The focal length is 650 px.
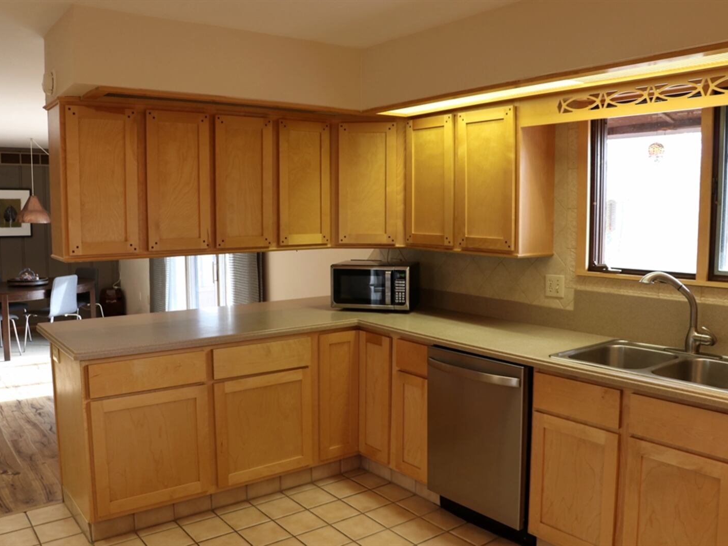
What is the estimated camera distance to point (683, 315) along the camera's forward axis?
2.76 meters

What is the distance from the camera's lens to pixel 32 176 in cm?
849

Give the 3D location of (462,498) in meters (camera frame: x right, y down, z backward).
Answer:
(0.45, 1.03, -2.98)

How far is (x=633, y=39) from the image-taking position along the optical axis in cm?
238

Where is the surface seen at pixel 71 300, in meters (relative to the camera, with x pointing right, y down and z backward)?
(-3.20, 0.30, -7.12)

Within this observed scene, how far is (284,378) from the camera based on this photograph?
3299 millimetres

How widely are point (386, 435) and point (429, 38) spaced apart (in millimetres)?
2042

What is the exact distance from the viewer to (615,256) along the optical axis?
10.1 ft

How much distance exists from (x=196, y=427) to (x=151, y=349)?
45 centimetres

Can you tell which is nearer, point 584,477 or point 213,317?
point 584,477

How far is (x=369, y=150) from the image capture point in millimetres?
3760

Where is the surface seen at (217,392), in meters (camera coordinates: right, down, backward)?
(-0.70, 0.57, -3.10)

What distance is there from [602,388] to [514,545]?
90cm

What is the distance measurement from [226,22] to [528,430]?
2.31 meters

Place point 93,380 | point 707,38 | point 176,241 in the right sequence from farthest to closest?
point 176,241
point 93,380
point 707,38

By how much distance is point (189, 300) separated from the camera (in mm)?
7222

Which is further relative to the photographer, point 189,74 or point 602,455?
point 189,74

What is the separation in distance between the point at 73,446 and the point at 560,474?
7.17 feet

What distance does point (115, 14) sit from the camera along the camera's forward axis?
289cm

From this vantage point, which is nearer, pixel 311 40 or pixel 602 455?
pixel 602 455

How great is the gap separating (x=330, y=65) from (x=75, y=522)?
2643mm

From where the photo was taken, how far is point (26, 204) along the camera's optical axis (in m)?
6.77

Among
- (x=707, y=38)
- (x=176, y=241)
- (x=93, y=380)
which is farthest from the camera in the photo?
(x=176, y=241)
